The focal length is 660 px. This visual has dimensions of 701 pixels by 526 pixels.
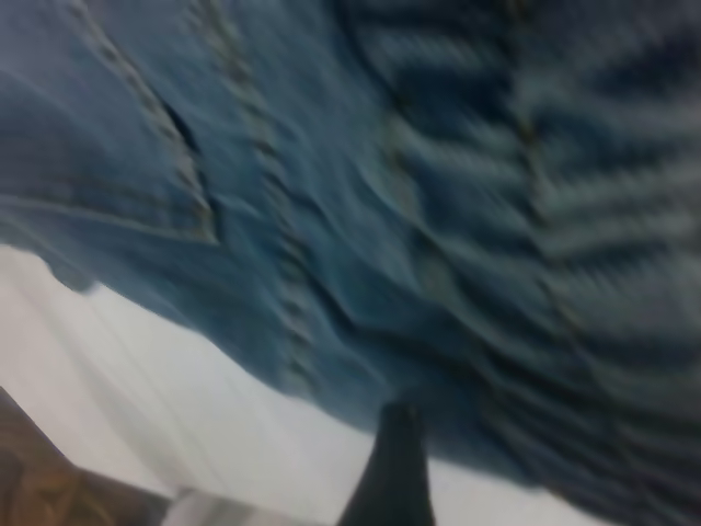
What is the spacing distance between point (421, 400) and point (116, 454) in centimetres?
48.3

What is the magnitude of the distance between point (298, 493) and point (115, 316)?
0.140 meters

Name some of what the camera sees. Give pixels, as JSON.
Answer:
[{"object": "waistband", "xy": [570, 219]}]

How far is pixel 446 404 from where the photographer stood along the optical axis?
0.207 m

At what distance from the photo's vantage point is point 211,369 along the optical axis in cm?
32.9

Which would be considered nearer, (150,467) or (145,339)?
(145,339)

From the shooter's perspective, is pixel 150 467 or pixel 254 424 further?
pixel 150 467

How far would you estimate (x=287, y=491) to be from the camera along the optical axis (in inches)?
14.75

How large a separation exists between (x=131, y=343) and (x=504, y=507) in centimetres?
23.9

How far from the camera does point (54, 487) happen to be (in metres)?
1.795

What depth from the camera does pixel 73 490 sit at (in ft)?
5.935

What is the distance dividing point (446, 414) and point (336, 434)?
0.085 meters

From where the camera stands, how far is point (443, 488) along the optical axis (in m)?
0.094

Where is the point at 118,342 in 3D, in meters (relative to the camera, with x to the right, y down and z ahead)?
(-0.135, 0.044, 0.400)

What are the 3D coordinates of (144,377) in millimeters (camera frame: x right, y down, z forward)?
(-123, 67, 411)

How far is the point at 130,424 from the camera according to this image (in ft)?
1.677

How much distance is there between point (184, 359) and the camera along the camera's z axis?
13.61 inches
